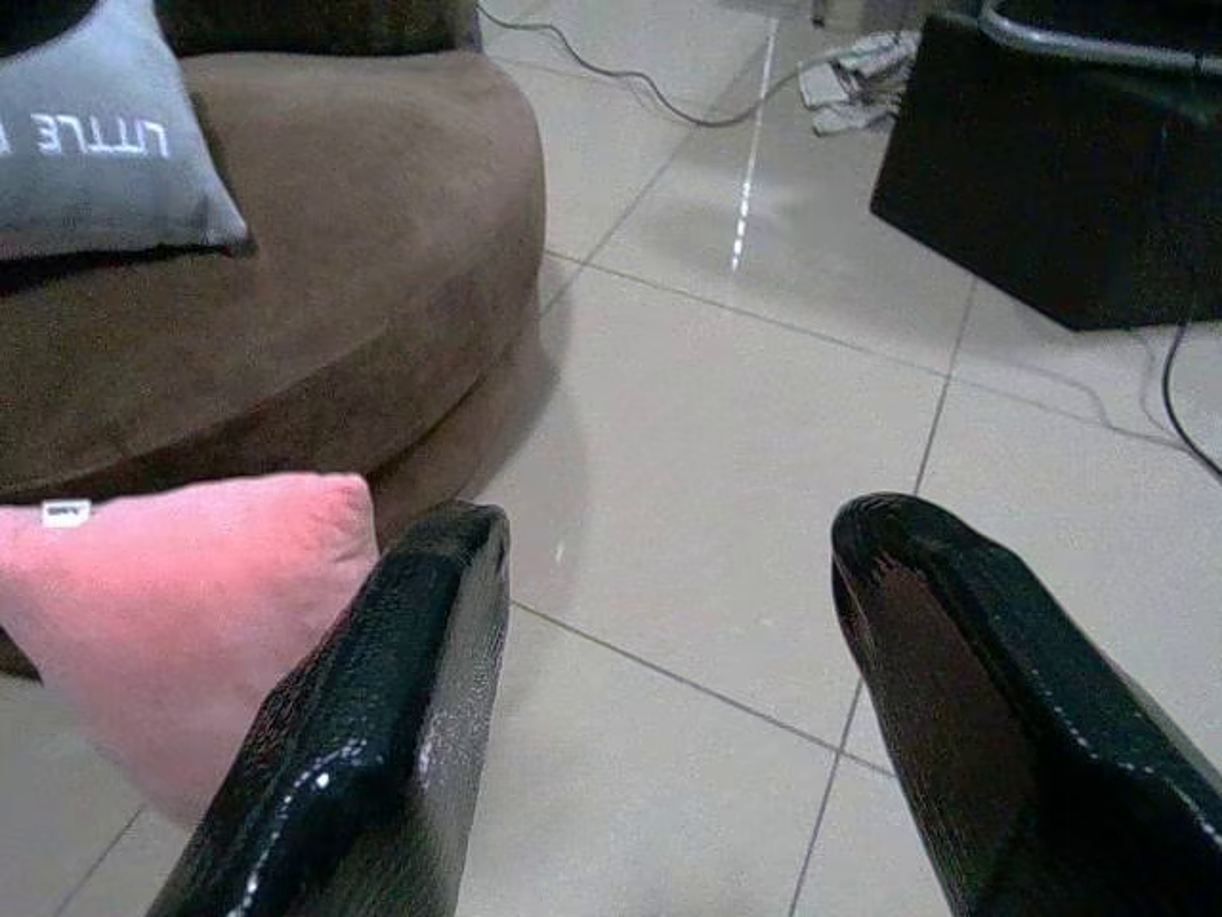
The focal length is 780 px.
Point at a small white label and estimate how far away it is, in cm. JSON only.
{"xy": [62, 514], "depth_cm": 49.8}
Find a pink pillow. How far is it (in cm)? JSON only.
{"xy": [163, 612], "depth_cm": 49.0}
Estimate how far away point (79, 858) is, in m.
0.686
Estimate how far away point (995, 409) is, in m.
1.036
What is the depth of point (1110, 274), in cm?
105.2
